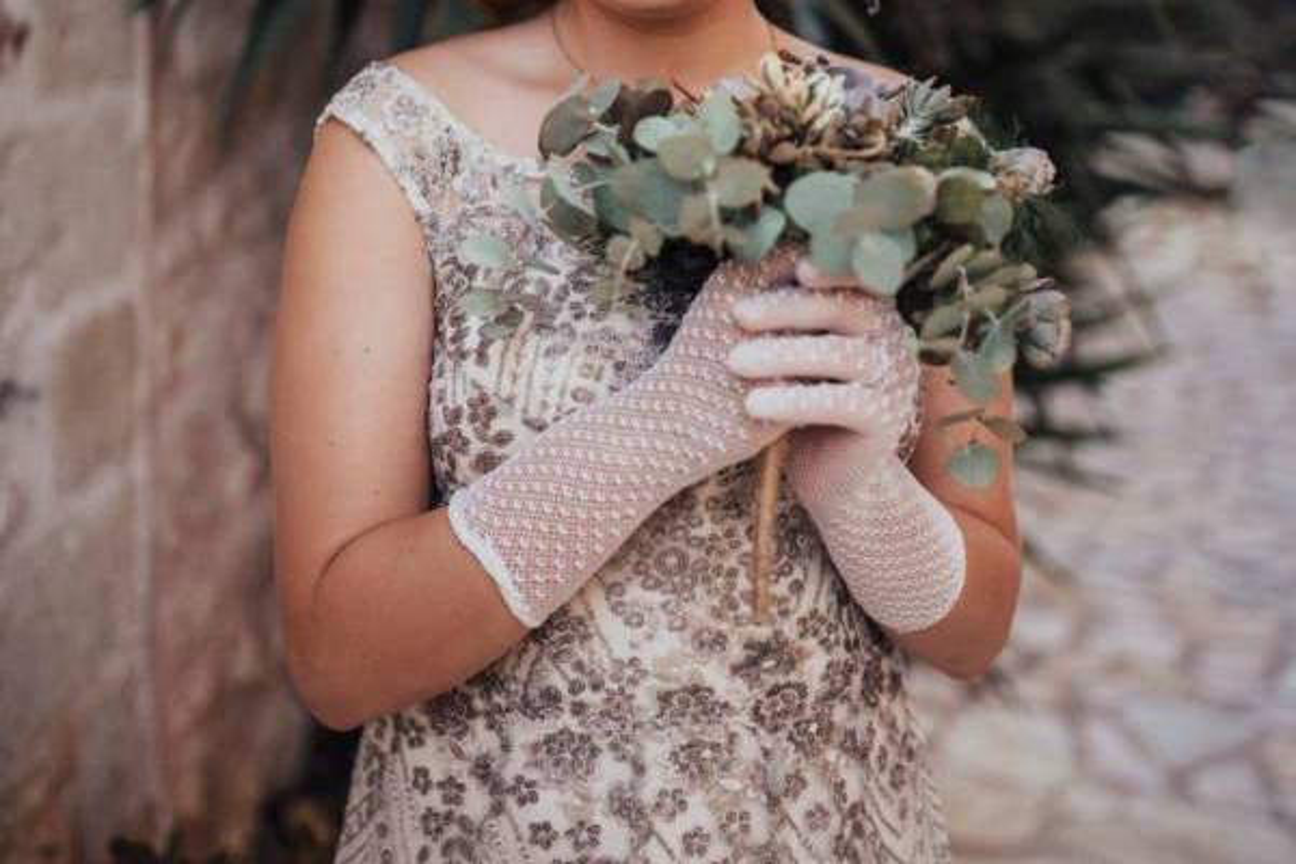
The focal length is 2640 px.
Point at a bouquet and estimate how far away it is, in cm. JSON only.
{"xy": [817, 195], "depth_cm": 133.9}
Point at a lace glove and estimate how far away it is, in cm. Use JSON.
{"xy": [618, 459], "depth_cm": 142.7}
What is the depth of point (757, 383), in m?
1.409
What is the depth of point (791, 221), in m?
1.361
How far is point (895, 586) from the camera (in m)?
1.535
